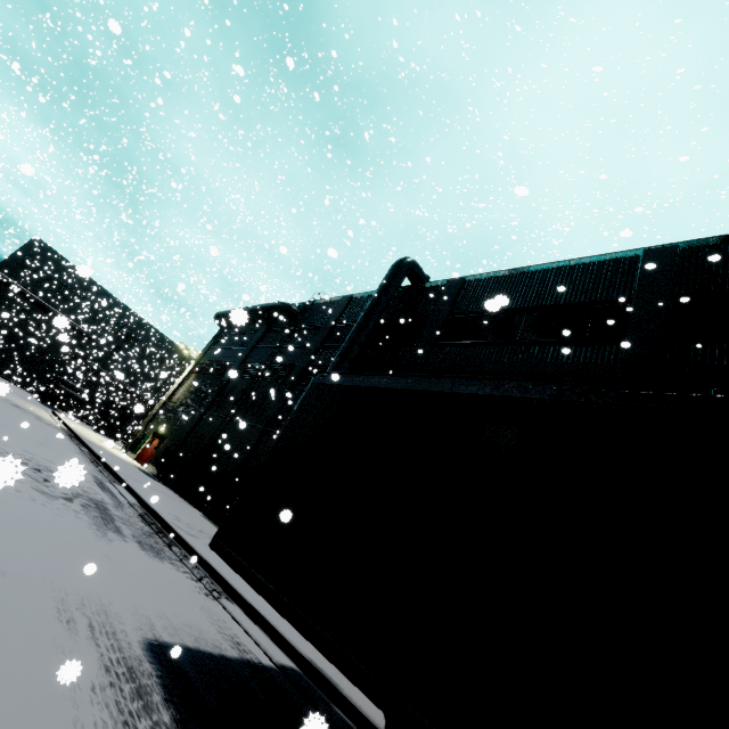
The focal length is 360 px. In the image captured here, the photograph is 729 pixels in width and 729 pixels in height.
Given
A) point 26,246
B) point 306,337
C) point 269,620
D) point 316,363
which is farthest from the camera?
point 26,246

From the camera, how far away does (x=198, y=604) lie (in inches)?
257

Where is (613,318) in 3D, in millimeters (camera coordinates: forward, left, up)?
(12328, -8418, 1560)

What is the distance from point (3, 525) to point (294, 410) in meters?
4.48

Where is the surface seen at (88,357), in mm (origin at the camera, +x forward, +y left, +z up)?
(47781, 36209, 971)

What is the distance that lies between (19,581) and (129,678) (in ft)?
5.97

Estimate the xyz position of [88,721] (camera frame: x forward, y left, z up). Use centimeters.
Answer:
(280, 212, -274)

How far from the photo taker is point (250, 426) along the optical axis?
816 inches

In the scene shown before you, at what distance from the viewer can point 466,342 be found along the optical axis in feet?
50.3

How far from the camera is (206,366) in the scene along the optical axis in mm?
30797

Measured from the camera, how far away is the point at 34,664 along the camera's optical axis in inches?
120

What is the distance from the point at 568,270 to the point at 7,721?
17334 millimetres

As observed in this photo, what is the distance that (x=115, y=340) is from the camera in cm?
4988

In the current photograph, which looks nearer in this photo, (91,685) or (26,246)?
(91,685)

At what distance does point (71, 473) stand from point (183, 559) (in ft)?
27.3

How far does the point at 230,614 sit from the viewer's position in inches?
269

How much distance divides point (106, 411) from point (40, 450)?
30.7m

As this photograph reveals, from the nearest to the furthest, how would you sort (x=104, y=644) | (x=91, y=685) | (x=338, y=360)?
(x=91, y=685), (x=104, y=644), (x=338, y=360)

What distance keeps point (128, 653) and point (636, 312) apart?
14.4 meters

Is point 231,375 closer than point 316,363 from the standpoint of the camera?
Yes

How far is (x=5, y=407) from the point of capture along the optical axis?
1836cm

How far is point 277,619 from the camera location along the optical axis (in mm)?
7059

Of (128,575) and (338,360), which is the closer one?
(128,575)
